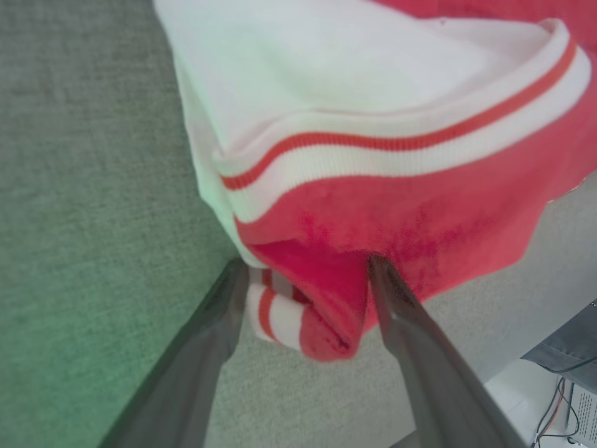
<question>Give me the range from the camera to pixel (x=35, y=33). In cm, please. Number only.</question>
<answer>6.3</answer>
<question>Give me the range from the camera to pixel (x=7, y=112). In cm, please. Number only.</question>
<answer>6.4</answer>
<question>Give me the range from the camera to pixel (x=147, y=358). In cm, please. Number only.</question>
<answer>8.8</answer>
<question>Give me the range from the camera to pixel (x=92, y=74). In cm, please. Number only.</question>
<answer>6.8</answer>
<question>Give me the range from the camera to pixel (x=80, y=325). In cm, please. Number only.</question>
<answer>7.9</answer>
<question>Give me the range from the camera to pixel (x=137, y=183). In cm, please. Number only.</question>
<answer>7.6</answer>
